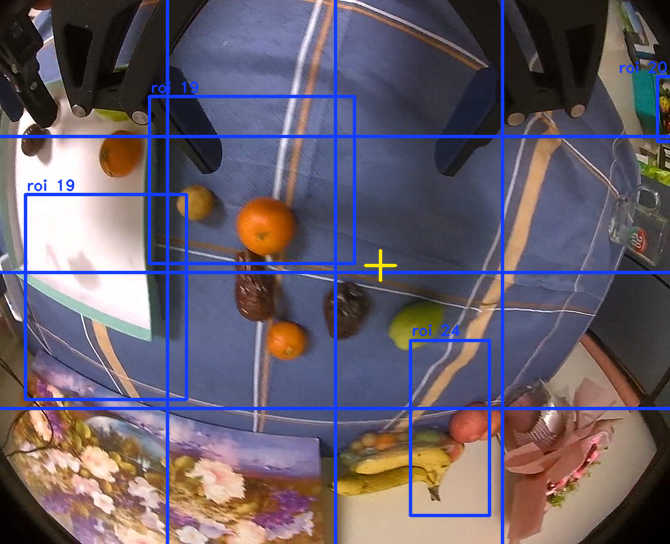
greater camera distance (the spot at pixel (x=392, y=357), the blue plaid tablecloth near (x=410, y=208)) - The spot at pixel (x=392, y=357).
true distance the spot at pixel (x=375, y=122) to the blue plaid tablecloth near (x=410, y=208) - 7.0 cm.
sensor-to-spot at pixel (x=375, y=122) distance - 16.2 cm.
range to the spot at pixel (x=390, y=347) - 24.7 cm.
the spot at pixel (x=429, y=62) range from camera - 14.3 cm.
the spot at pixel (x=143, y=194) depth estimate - 13.7 cm.
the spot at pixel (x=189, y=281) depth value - 19.8 cm.
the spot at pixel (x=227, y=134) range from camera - 15.6 cm.
